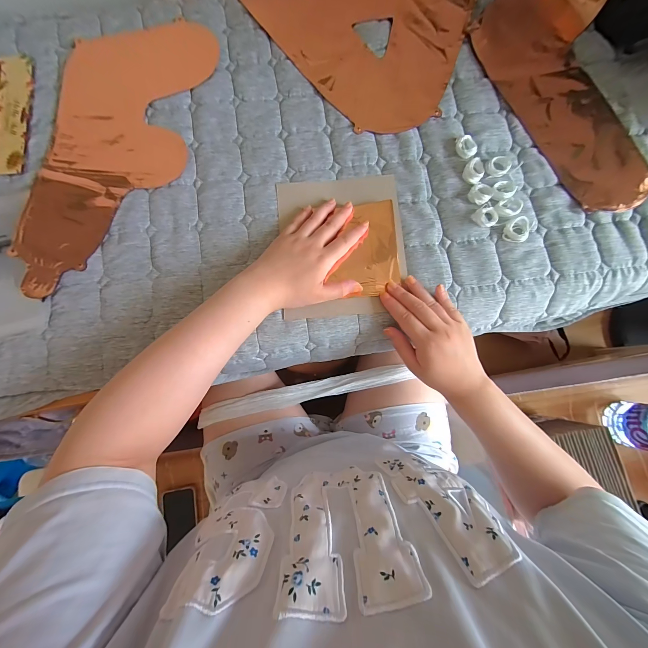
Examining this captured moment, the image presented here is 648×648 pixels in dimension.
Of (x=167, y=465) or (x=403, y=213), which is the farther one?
(x=167, y=465)

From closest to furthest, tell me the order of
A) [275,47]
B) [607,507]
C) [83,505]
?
[83,505], [607,507], [275,47]

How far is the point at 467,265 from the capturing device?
14.45 inches

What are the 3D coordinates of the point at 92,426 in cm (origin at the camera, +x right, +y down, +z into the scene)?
(-21.4, 9.5, 25.8)

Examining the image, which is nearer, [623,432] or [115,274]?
[115,274]

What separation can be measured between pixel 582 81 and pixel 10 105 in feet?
2.782

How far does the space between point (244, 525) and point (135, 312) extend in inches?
11.22

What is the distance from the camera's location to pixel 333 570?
202 millimetres

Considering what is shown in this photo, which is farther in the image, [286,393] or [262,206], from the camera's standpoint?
[286,393]

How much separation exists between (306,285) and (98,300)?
275mm

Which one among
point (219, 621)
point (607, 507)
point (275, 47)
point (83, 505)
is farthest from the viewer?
point (275, 47)

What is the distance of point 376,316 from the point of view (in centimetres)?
36.5

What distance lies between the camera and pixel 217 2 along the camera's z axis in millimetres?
446

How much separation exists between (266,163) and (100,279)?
0.275 metres

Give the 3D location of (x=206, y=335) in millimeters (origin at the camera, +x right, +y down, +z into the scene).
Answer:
(-124, 12, 296)

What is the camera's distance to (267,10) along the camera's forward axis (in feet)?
1.444

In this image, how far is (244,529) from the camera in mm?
234

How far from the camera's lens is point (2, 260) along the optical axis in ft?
1.229

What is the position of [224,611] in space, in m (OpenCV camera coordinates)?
(-0.064, 0.186, 0.180)

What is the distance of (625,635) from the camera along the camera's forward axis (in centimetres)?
16.2

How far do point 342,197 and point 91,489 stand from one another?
0.411m

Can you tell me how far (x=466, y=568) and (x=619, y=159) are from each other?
0.542 m

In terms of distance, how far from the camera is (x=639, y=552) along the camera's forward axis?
227 millimetres
